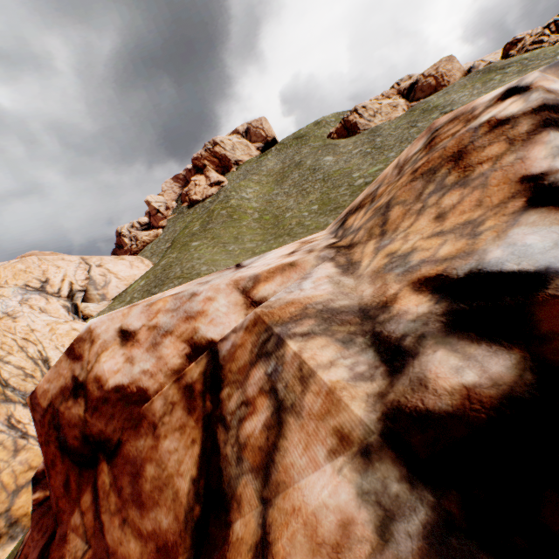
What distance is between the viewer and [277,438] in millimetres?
2438

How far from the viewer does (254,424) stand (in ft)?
8.75

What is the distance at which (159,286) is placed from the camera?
2484cm

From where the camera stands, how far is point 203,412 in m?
3.23

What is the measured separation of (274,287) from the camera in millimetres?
4176

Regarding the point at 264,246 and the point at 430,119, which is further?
the point at 430,119

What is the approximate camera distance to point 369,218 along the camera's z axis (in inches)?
163

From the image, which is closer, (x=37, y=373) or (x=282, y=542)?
(x=282, y=542)

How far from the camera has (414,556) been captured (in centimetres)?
162

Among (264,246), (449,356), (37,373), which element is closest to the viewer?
(449,356)

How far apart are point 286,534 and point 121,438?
299cm

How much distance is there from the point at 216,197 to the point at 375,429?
240 feet

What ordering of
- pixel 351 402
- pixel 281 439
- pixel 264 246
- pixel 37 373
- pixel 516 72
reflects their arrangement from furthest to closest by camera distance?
pixel 516 72
pixel 264 246
pixel 37 373
pixel 281 439
pixel 351 402

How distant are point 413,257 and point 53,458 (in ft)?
21.1

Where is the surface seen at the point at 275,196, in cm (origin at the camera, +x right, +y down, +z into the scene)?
(-60, -1258, 4259)

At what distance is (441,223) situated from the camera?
2.91m

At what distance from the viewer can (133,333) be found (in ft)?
14.8

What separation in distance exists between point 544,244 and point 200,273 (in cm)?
2285

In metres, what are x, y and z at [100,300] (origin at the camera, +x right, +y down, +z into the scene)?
(-19.48, 2.32, 30.33)

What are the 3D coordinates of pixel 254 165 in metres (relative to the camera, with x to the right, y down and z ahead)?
(-6.40, -29.31, 71.88)

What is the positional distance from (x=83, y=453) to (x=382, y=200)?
6.06m

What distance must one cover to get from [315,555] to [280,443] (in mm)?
732

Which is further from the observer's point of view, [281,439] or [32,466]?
[32,466]
